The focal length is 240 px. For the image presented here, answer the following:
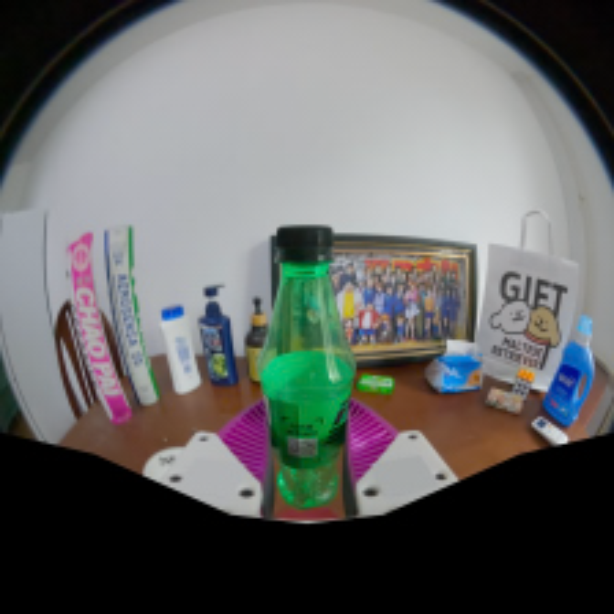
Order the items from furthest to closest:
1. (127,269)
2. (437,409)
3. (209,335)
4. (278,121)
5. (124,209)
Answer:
(124,209)
(278,121)
(209,335)
(437,409)
(127,269)

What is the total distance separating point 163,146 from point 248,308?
24.85 inches

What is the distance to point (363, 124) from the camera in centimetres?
55.3

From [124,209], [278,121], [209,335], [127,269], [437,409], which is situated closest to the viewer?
[127,269]

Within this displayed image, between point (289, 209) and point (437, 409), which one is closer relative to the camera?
point (437, 409)

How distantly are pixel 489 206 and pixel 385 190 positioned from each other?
17.10 inches

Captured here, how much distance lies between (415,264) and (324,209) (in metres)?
0.292

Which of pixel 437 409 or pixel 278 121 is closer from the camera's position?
pixel 437 409

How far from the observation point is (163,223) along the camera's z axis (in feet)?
2.001

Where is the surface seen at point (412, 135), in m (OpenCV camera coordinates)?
(0.334, -0.543, 0.559)

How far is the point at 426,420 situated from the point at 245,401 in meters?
0.386

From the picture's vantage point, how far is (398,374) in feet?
1.915

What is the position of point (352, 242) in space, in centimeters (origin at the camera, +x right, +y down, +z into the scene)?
(11.4, -16.3, 59.2)

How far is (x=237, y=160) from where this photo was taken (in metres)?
0.574

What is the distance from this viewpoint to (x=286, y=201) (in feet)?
2.007

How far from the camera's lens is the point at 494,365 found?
48.6cm

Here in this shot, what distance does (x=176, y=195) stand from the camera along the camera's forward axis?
59.2 centimetres

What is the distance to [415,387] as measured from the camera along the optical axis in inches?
20.20

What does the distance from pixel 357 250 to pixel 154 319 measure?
67.1 centimetres

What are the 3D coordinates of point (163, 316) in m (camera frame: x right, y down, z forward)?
(-0.317, 0.023, 0.459)

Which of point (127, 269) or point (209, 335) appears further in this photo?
point (209, 335)

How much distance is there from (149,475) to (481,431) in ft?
1.801

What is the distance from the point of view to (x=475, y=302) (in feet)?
2.008
